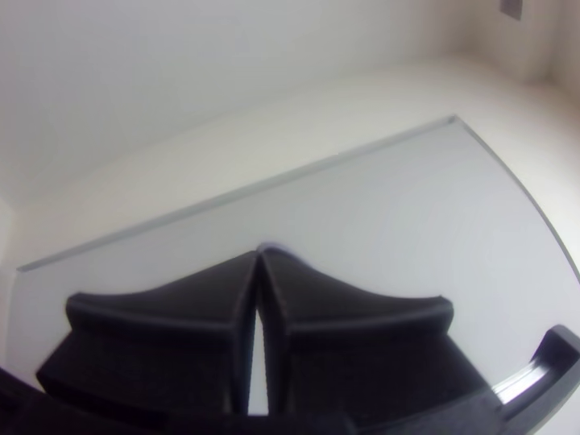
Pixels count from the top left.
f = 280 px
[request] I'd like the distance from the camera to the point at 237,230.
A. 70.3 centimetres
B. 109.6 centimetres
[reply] A
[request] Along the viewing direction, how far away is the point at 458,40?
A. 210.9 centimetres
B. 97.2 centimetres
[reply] B
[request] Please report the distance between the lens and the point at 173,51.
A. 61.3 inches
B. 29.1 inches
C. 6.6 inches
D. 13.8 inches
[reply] B
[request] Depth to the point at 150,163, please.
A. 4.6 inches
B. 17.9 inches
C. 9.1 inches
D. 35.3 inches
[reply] D
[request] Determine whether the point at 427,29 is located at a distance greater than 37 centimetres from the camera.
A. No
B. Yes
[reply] B
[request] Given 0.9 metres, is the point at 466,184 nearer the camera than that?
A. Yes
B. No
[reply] A
